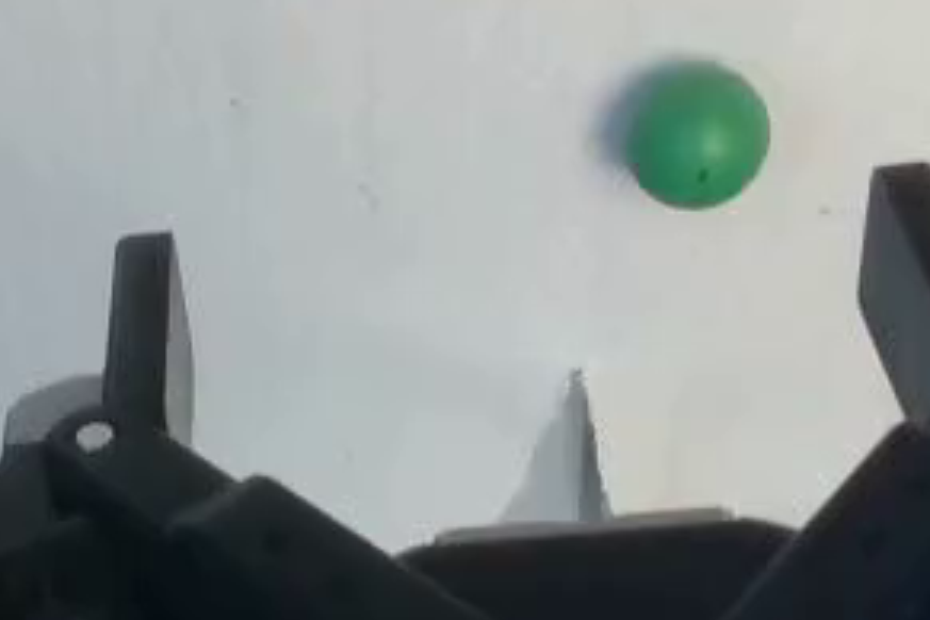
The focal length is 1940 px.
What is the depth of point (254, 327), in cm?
68.5
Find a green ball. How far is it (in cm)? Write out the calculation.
Position in the image: (704, 126)
Opposite edges: (627, 135), (768, 135)
Apparent size = 768 - 627 = 141 px
Actual size ≈ 4.2 cm
Depth = focal length * actual size / apparent size = 1940 * 4.2 / 141 = 57.8 cm
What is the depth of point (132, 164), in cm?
63.8
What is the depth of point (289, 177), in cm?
64.0
